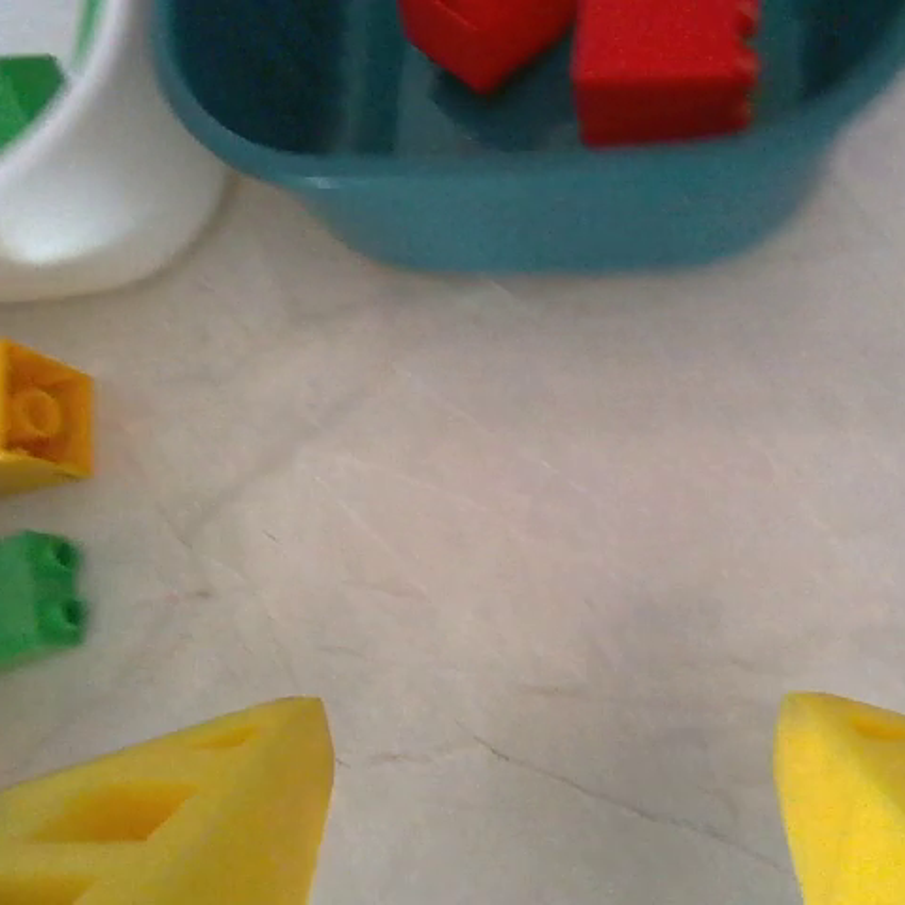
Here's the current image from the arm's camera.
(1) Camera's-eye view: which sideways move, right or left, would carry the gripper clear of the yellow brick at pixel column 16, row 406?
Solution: Right
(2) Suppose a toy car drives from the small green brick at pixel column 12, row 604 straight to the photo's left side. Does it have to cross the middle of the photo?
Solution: No
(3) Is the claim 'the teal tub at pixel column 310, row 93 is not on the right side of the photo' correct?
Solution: Yes
